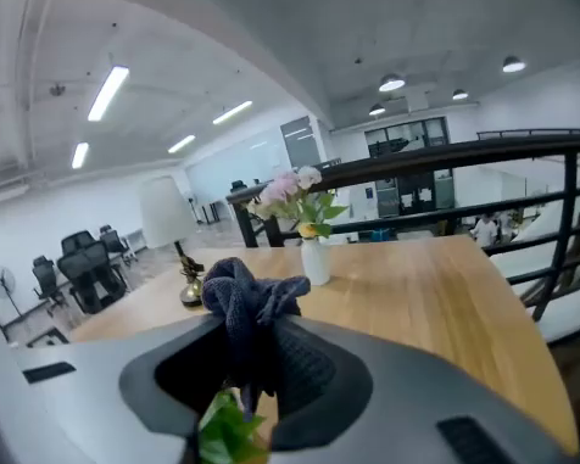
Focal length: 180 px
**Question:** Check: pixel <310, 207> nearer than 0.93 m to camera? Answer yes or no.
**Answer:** Yes

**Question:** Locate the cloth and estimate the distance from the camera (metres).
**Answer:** <245, 302>, 0.095 m

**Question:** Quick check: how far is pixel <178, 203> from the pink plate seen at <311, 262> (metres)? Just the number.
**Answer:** Not found

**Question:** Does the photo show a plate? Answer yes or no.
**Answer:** No

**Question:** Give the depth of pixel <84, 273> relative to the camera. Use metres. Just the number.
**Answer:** 1.034

